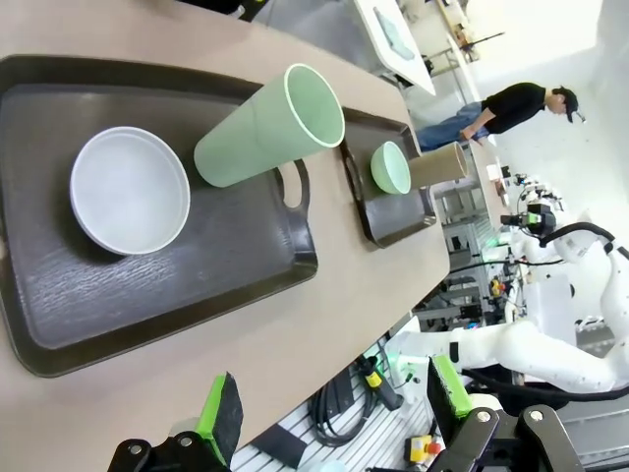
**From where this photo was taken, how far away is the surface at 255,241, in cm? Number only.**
48.5

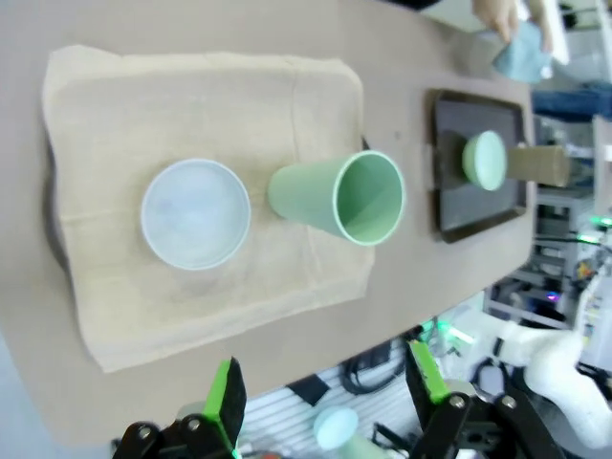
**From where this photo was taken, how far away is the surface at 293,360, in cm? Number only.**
54.0

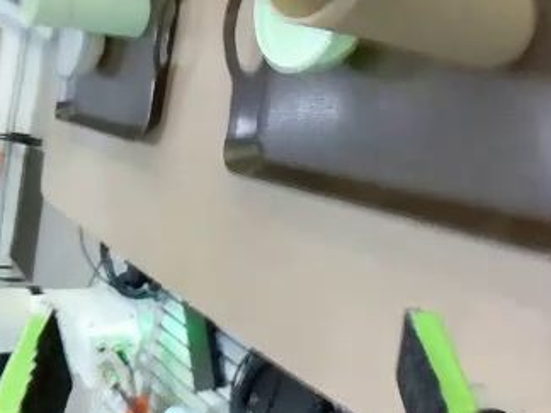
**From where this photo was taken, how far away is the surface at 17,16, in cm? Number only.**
393.5

